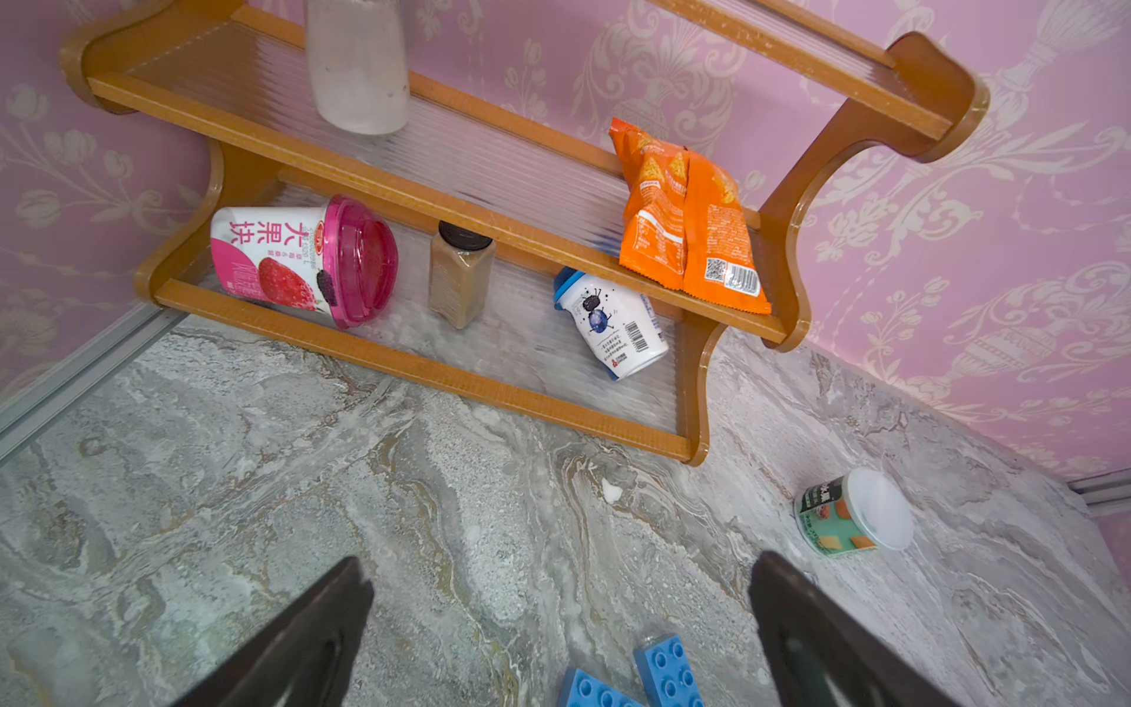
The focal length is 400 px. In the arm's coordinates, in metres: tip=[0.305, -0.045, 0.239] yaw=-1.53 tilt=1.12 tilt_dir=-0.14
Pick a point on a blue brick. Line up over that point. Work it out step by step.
Blue brick: at (661, 661)
Going straight down, the gripper lands at: (443, 621)
Offset right in the picture: about 0.153 m
Offset up in the picture: about -0.020 m
Picture right, in the arm's axes = (cos(yaw), sin(yaw)) = (cos(-1.53), sin(-1.53)) = (0.041, -0.999)
Picture up, in the arm's axes = (-sin(yaw), cos(yaw)) = (0.999, 0.041)
Move = offset right * picture right + offset up * picture up = 0.153 * (0.041, -0.999) + (-0.020) * (0.999, 0.041) = (-0.014, -0.154) m
Goal = tip + move = (0.305, -0.045) + (-0.014, -0.154) = (0.291, -0.199) m
Distance to move = sqrt((-0.014)^2 + (-0.154)^2) = 0.155 m
Already lined up (within 0.02 m)? 0.155 >= 0.02, so no
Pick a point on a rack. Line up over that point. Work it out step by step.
Rack: at (194, 62)
Going straight down, the gripper lands at: (443, 621)
Offset right in the picture: about -0.233 m
Offset up in the picture: about 0.292 m
Picture right, in the arm's axes = (cos(yaw), sin(yaw)) = (cos(-1.53), sin(-1.53)) = (0.041, -0.999)
Picture up, in the arm's axes = (-sin(yaw), cos(yaw)) = (0.999, 0.041)
Move = offset right * picture right + offset up * picture up = -0.233 * (0.041, -0.999) + 0.292 * (0.999, 0.041) = (0.282, 0.245) m
Goal = tip + move = (0.305, -0.045) + (0.282, 0.245) = (0.587, 0.200) m
Distance to move = sqrt(0.282^2 + 0.245^2) = 0.374 m
Already lined up (within 0.02 m)? 0.374 >= 0.02, so no
